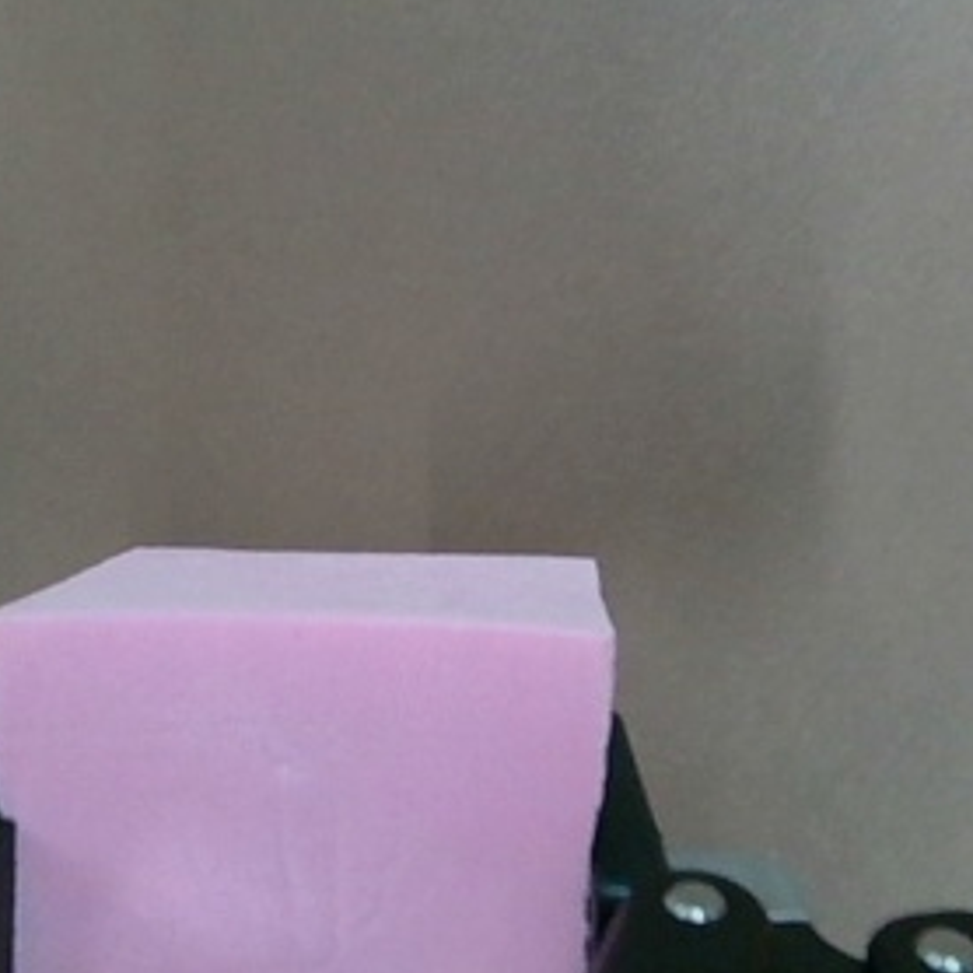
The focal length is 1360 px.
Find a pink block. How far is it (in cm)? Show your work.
Position in the image: (299, 782)
Endpoints: (17, 844), (584, 848)
Size in the image = √((584 − 17)² + (848 − 844)²) = 567 px
Actual size ≈ 5.5 cm
Distance = focal length × actual size ÷ size in the image = 1360 × 5.5 ÷ 567 = 13.2 cm
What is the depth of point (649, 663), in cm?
20.2
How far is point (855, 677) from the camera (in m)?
0.197
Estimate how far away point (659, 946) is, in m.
0.109
